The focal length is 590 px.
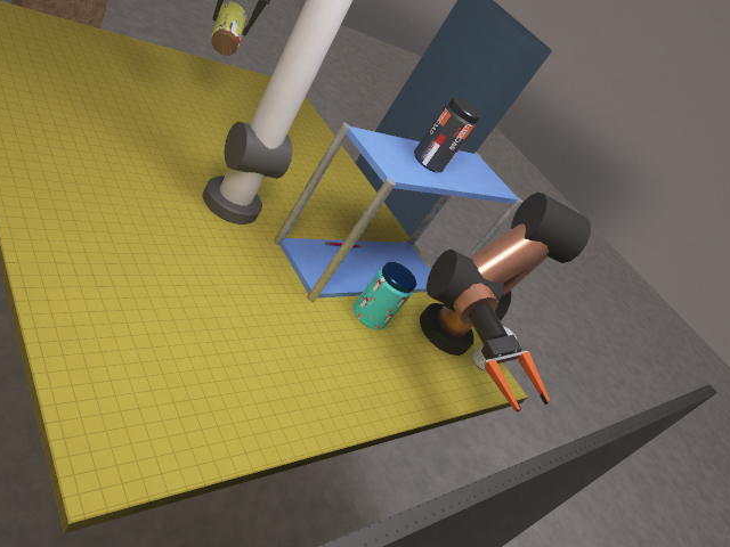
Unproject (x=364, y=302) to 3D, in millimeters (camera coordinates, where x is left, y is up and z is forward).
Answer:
(1, -62, 1265)

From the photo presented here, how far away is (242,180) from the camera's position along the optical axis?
1.26m

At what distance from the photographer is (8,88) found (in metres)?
1.23

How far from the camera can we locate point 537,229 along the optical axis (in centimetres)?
114.0

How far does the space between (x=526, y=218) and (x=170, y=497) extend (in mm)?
816

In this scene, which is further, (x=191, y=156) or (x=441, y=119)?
(x=191, y=156)

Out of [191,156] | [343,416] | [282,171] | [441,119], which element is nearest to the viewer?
[343,416]

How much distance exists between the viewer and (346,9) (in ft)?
3.57

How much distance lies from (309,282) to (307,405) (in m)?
0.32

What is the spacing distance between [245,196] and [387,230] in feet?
1.60

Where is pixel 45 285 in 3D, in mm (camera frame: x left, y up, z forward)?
(501, -19, 928)

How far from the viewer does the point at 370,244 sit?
1.52 metres

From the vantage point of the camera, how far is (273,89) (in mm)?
1159

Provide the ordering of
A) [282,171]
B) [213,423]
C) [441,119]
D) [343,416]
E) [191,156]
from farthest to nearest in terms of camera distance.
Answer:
[191,156] → [282,171] → [441,119] → [343,416] → [213,423]

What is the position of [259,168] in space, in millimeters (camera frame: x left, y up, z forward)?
(220, 220, 1233)

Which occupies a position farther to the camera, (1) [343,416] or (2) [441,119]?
(2) [441,119]

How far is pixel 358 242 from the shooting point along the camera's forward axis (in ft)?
4.91

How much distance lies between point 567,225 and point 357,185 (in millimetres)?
755

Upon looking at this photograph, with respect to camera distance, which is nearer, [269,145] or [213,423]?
[213,423]

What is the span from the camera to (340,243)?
4.697ft

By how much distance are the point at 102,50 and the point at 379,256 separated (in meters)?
0.90

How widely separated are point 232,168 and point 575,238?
2.328ft

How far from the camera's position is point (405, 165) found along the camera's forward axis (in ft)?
3.86
